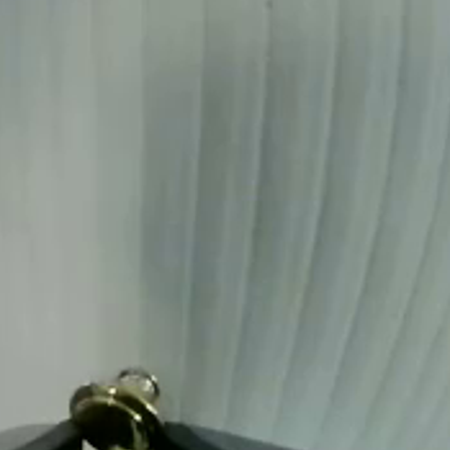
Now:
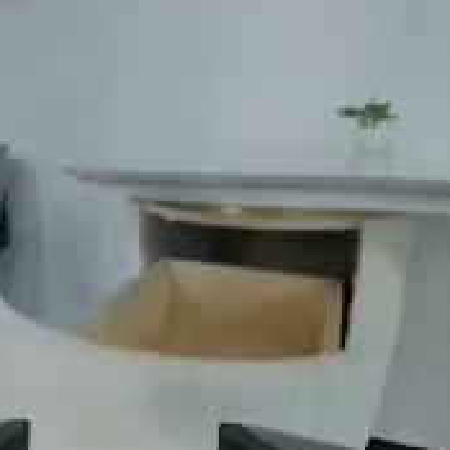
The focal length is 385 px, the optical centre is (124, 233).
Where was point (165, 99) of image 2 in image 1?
hidden
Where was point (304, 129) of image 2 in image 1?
hidden
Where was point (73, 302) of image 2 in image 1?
hidden
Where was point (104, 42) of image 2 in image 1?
out of view
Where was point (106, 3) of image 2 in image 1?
out of view
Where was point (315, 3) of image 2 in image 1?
out of view
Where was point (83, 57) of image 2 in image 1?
out of view
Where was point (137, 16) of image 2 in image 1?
out of view
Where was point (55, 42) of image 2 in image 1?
out of view
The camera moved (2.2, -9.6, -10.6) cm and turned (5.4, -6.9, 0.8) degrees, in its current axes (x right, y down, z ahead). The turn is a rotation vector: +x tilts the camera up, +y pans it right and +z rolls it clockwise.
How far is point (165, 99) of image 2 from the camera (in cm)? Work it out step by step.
In image 1: hidden, so can't triangulate
Depth ≈ 94.4 cm
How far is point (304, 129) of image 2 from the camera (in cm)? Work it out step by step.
In image 1: hidden, so can't triangulate
Depth ≈ 76.9 cm
